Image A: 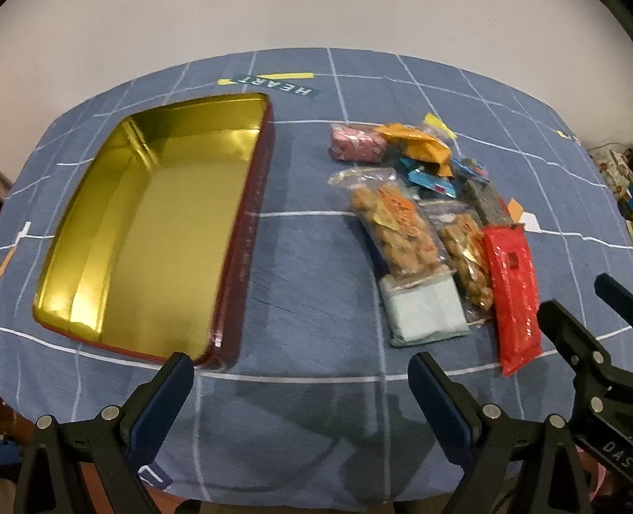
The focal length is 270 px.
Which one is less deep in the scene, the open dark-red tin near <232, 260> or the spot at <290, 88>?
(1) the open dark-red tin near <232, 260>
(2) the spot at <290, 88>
(1)

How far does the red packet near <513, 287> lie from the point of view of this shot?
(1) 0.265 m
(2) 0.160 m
(2)

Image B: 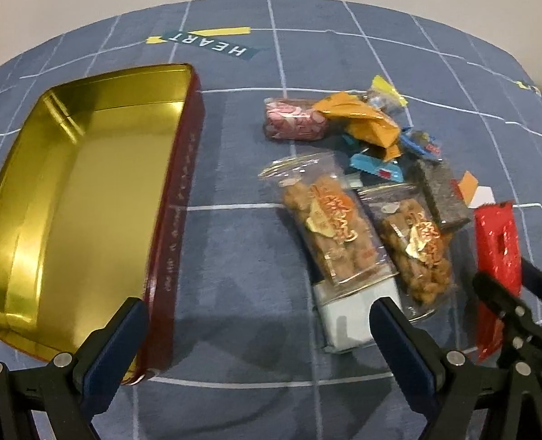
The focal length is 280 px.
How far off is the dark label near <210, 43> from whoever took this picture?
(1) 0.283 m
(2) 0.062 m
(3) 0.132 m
(1)

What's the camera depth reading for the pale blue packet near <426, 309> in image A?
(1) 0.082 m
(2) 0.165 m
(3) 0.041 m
(2)

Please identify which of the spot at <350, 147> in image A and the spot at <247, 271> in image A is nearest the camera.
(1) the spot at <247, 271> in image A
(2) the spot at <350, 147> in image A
(1)

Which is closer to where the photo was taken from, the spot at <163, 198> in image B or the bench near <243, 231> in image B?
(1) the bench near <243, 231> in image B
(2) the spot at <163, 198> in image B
(2)

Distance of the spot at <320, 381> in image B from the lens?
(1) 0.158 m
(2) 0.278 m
(1)

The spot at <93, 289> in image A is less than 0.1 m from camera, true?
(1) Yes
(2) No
(2)

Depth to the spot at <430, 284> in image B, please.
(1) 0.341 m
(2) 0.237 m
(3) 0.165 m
(3)

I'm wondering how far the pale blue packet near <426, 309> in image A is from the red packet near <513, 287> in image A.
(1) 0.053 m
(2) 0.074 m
(2)

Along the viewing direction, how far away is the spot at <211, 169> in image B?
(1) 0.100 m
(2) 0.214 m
(2)

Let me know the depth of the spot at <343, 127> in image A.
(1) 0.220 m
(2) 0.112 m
(1)

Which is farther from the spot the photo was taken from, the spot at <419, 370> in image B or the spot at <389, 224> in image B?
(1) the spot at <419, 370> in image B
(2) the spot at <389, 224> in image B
(2)

